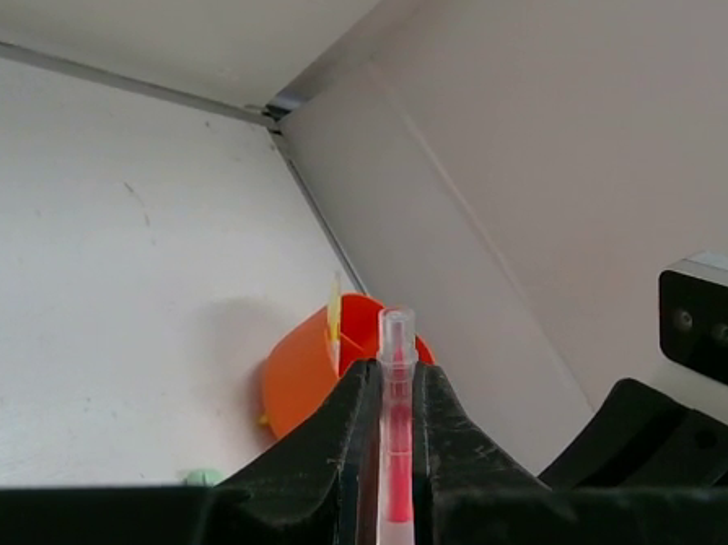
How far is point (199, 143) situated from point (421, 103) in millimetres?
285

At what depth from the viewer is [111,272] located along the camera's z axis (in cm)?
48.9

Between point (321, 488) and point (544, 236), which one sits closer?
point (321, 488)

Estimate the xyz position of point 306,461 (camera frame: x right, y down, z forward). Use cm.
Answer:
(-0.8, 2.6, 8.7)

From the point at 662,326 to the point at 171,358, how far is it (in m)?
0.360

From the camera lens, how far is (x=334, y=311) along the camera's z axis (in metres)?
0.489

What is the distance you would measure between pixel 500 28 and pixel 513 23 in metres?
0.016

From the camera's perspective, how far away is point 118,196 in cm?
53.9

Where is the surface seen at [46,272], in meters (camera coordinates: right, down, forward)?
(-0.210, 0.001, 0.444)

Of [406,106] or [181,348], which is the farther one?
[406,106]

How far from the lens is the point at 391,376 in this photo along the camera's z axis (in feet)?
0.440

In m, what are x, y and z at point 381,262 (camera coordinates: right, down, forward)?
(0.025, -0.012, 0.828)

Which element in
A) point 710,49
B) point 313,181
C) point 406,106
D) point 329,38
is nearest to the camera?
point 710,49

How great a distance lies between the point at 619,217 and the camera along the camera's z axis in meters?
0.688

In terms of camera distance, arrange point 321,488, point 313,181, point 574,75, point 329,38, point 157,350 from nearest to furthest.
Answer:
point 321,488
point 157,350
point 574,75
point 329,38
point 313,181

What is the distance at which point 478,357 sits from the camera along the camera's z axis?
769 millimetres

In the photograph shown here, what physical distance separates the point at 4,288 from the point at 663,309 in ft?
1.253

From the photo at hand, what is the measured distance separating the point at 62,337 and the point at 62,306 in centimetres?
2.4

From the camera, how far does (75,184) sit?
0.511 metres

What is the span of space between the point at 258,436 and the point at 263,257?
0.662 feet

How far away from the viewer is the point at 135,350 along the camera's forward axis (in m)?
0.463

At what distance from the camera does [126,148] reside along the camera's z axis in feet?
1.905

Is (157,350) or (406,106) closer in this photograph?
(157,350)
